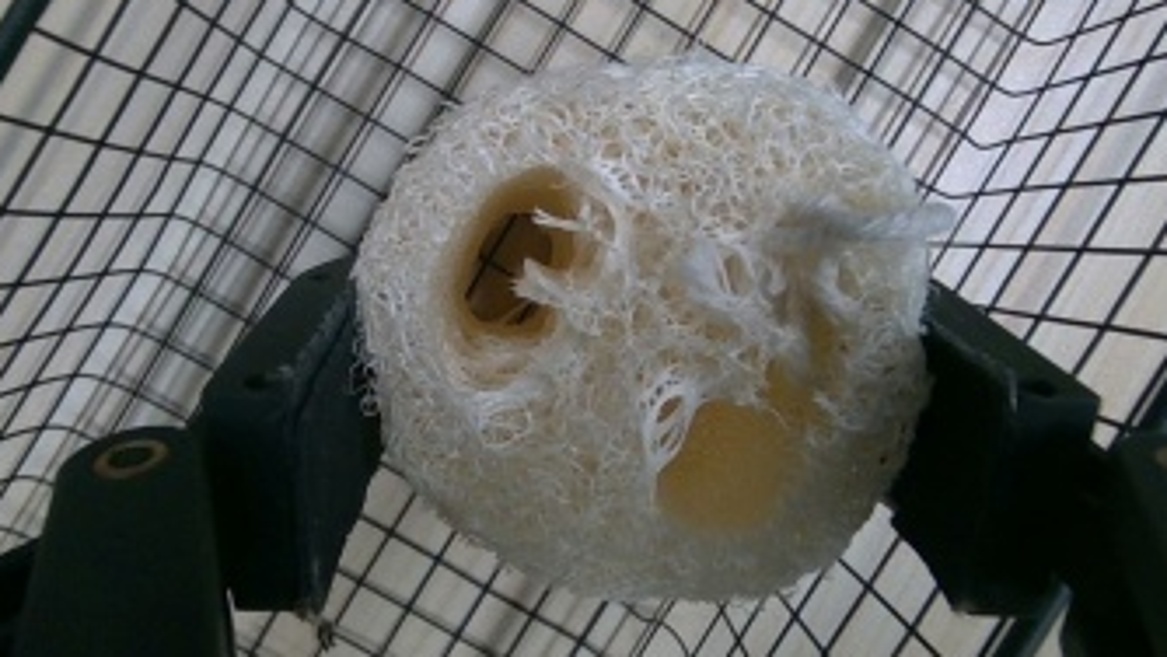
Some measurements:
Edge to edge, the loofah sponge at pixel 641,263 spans 59 millimeters.
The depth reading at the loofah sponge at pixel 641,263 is 75 millimeters.
